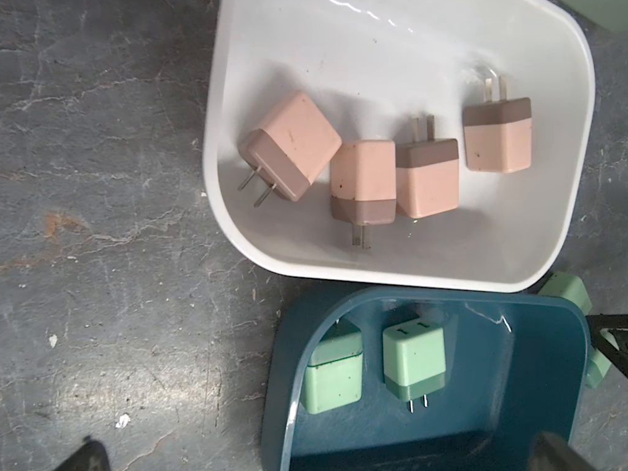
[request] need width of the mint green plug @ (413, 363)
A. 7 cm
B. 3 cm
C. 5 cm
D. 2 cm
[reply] C. 5 cm
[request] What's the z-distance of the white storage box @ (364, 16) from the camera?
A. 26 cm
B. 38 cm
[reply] A. 26 cm
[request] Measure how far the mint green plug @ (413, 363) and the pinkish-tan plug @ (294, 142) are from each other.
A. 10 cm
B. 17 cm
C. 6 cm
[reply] B. 17 cm
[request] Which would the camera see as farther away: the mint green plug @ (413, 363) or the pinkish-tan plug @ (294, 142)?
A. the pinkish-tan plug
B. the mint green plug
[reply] B. the mint green plug
